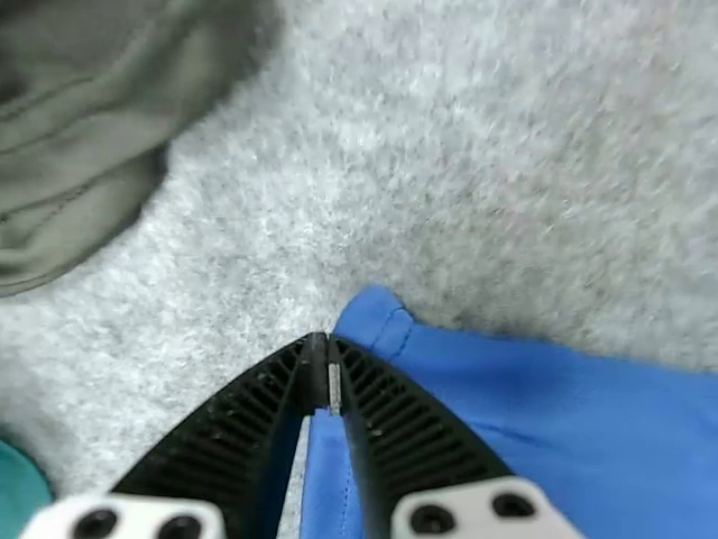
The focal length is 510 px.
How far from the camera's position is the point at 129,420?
14.4 centimetres

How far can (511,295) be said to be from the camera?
0.434 feet

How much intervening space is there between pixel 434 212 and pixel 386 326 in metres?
0.03

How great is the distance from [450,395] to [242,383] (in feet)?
0.17

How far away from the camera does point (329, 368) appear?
123 mm

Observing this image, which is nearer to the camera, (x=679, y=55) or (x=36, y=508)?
(x=679, y=55)

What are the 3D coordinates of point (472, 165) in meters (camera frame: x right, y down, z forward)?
(0.030, -0.023, 0.121)

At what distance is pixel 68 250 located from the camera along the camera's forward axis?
0.12 meters

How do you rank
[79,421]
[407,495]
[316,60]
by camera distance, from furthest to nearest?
[79,421]
[316,60]
[407,495]

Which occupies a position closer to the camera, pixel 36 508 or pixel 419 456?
pixel 419 456

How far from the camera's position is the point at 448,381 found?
12.8 centimetres

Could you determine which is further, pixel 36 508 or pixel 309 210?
pixel 36 508

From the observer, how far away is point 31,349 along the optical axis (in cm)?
13.6

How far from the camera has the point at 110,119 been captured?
100mm

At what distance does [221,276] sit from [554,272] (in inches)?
3.33

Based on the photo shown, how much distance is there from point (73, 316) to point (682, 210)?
0.508ft

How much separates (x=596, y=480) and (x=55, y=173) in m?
0.15

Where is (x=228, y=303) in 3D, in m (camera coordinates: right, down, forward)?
(-0.030, 0.010, 0.132)

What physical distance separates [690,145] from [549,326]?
54mm

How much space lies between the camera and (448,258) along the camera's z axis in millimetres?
129

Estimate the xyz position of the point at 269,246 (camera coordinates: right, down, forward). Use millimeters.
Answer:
(-19, -4, 127)

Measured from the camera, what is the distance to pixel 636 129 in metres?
0.12

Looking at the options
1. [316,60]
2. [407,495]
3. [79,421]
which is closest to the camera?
[407,495]
